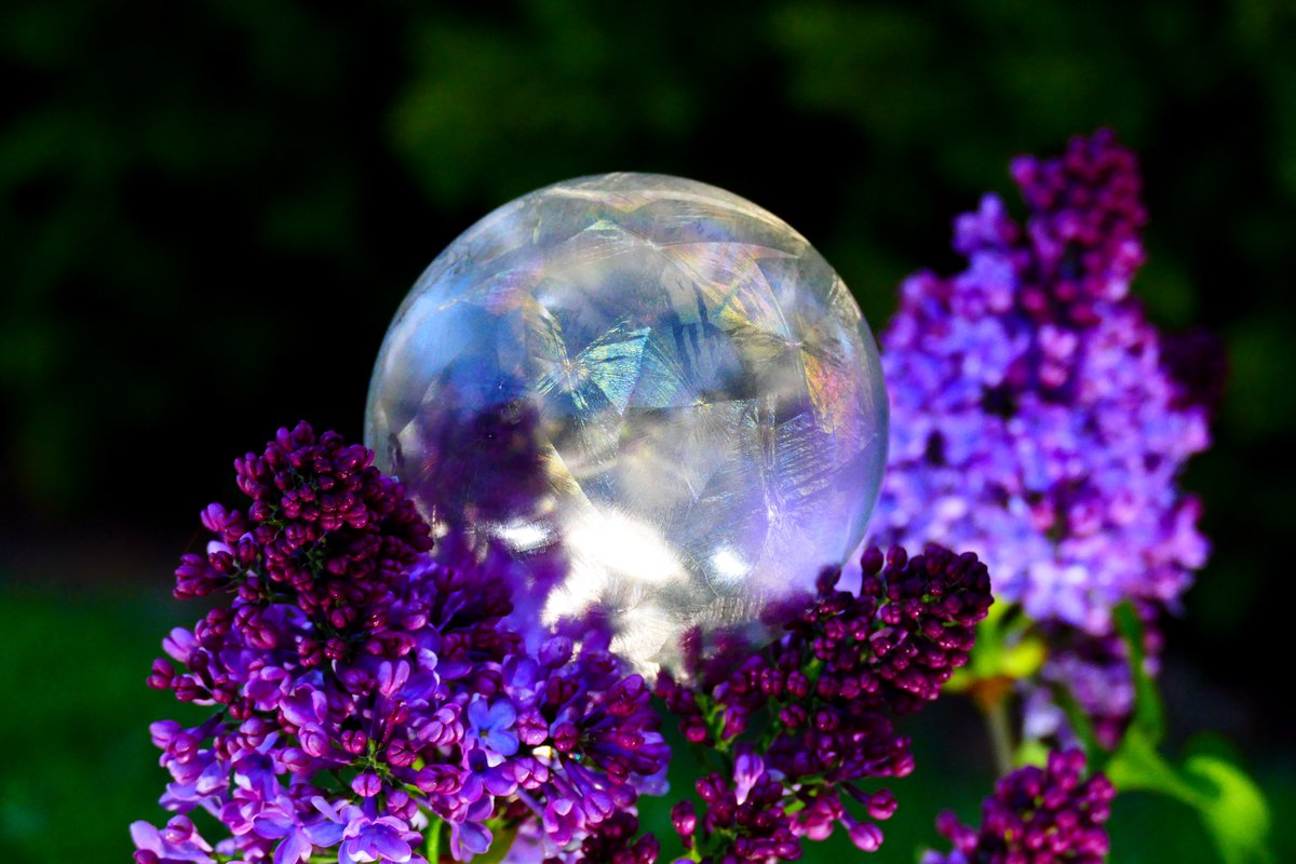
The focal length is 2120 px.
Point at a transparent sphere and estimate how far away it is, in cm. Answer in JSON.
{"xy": [637, 407], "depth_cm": 37.1}
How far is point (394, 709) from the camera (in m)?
0.354
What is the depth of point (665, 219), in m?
0.387
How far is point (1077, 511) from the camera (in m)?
0.459
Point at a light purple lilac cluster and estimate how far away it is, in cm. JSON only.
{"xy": [1054, 410], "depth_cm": 45.6}
